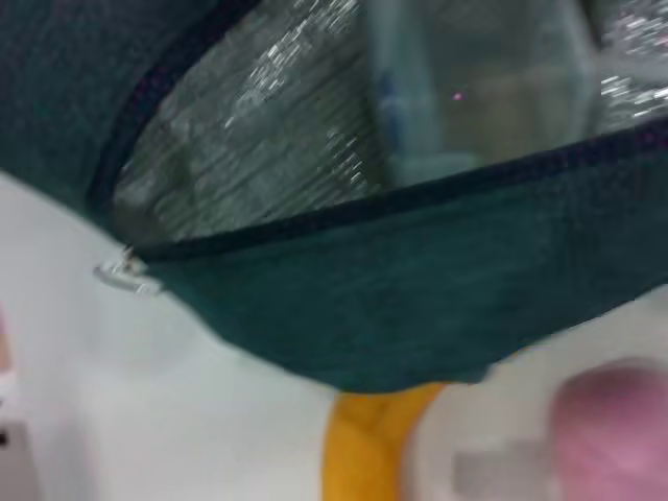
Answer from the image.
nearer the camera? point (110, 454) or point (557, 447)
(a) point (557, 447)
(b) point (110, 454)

a

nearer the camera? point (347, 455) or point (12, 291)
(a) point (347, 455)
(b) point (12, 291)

a

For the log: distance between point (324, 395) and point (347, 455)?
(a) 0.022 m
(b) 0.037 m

b

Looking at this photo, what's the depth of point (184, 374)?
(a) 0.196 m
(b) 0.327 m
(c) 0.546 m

b

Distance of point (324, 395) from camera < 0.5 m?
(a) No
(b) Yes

b

